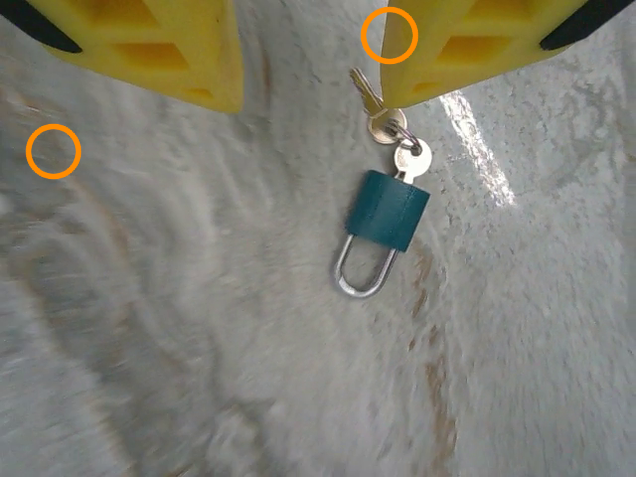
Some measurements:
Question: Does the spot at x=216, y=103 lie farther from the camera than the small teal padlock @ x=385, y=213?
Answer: no

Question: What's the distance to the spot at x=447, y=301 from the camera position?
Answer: 0.161 m

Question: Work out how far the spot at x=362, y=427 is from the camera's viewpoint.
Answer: 0.168 m

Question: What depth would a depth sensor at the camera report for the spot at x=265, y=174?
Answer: 0.145 m

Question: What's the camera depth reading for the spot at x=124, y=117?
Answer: 0.137 m

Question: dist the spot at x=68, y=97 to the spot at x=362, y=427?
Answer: 0.172 m

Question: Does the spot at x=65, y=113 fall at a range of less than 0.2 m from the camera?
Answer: yes

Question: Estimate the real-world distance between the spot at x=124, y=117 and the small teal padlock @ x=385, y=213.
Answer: 0.099 m

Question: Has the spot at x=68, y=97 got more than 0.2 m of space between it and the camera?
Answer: no

